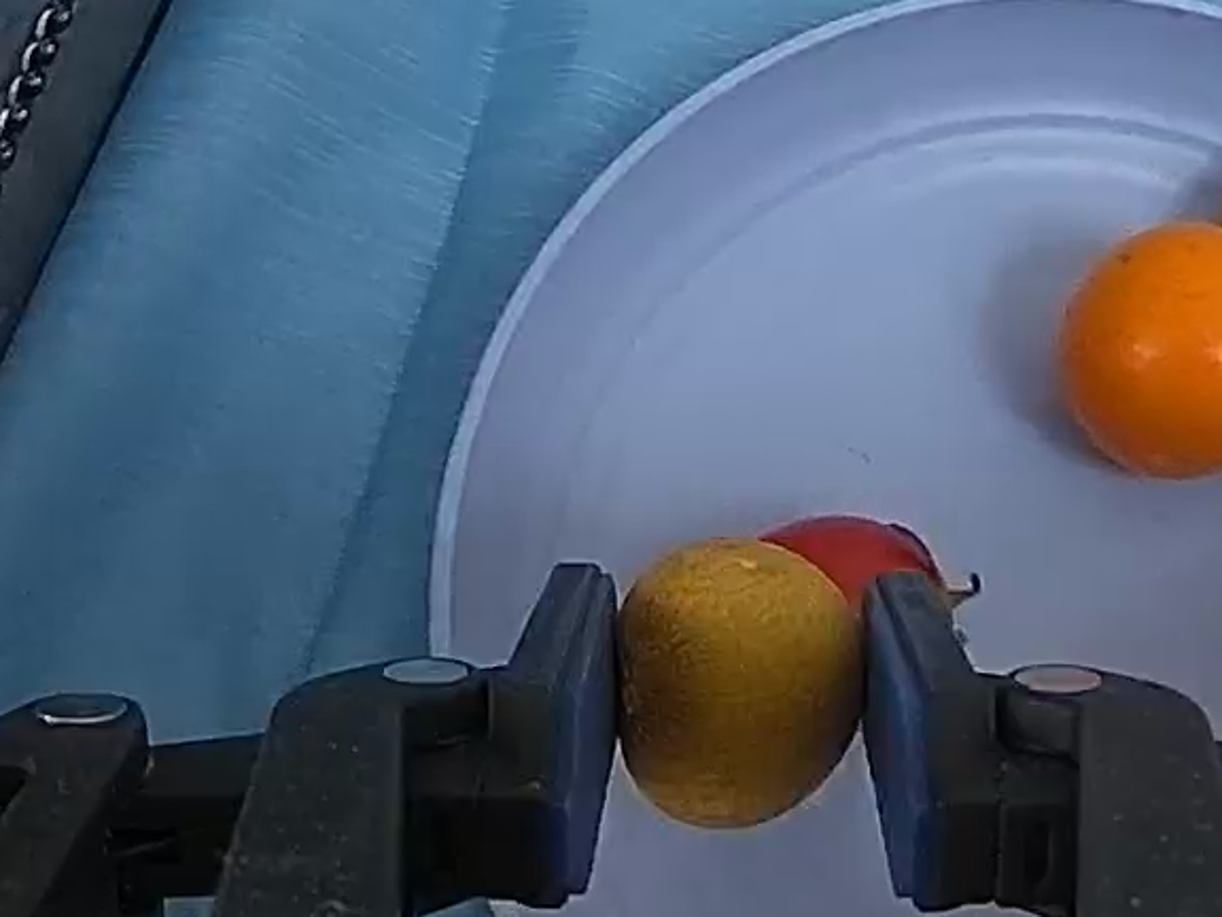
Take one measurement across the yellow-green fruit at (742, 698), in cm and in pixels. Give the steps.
Physical size ≈ 2.5 cm
Edges: (742, 540), (742, 828)
Apparent size = 828 - 540 = 288 px
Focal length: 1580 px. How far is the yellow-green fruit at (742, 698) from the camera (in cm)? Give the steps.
Distance = focal length × physical size / apparent size = 1580 × 2.5 / 288 = 13.7 cm
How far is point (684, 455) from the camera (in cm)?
21.8
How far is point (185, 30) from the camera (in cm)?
23.7
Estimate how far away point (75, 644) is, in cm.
20.0
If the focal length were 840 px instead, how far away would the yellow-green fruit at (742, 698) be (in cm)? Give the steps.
Distance = focal length × physical size / apparent size = 840 × 2.5 / 288 = 7.3 cm
